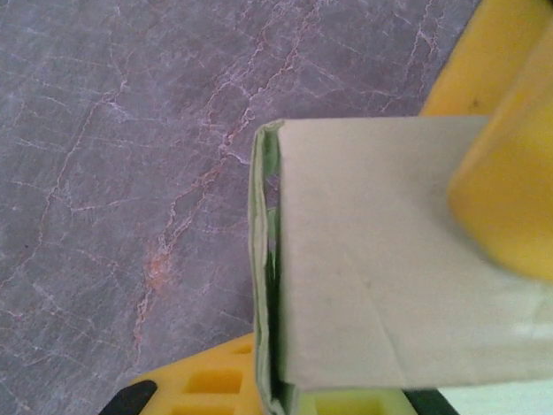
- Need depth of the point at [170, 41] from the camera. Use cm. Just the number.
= 18.2
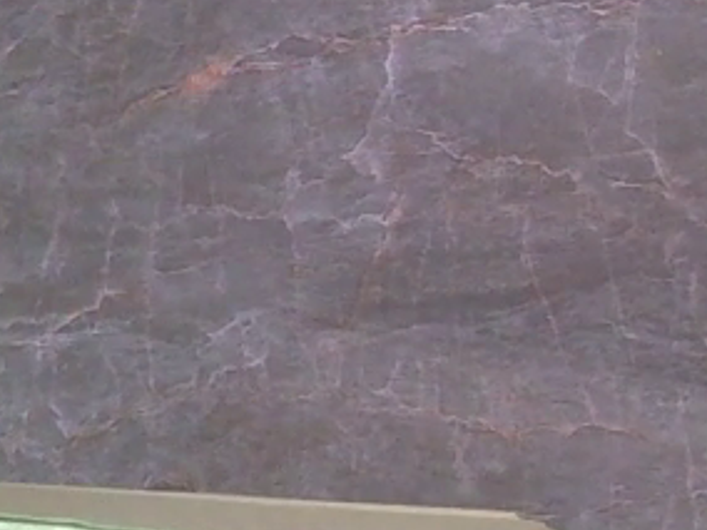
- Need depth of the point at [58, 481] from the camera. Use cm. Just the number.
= 27.0
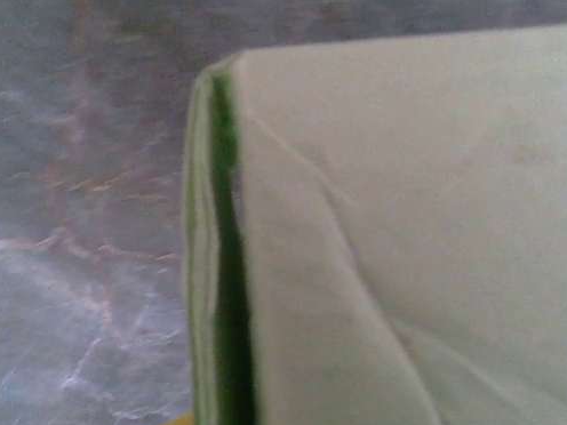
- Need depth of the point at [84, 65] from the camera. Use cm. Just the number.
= 9.2
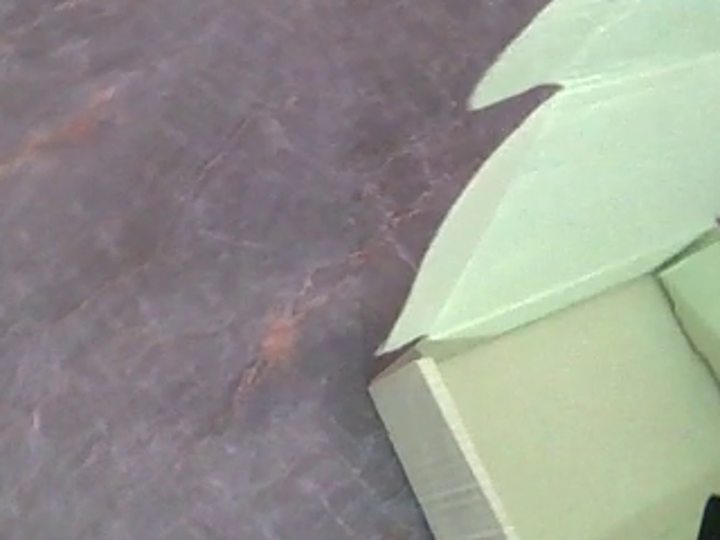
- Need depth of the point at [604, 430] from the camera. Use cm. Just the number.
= 33.8
